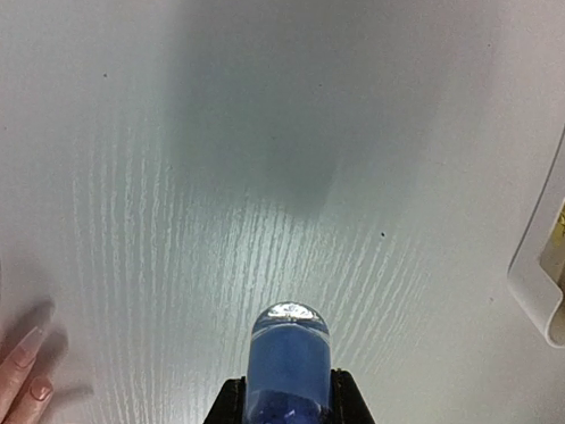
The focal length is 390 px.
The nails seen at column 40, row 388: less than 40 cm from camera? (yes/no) Yes
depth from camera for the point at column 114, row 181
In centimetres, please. 14.4 cm
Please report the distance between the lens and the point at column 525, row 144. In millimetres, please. 134 mm
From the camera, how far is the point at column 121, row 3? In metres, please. 0.118 m
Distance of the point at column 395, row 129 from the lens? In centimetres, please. 13.4 cm
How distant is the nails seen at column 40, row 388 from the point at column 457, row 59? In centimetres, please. 23.2 cm
